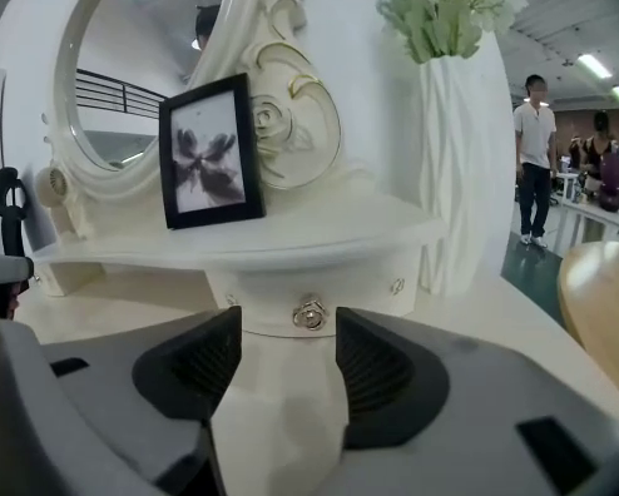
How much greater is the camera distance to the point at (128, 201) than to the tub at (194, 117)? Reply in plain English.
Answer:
I'd need a view that shows the tub, and this one doesn't.
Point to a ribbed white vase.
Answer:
(461, 169)
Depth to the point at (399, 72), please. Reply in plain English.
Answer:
Roughly 17.3 cm.
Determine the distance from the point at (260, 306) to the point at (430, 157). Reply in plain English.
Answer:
roughly 17.9 cm
